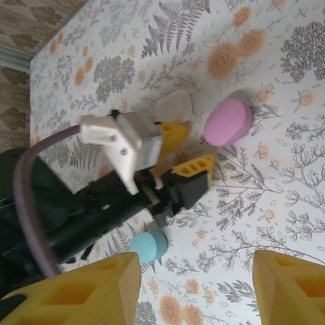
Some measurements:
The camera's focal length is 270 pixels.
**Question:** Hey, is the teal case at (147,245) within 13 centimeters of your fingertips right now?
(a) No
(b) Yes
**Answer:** a

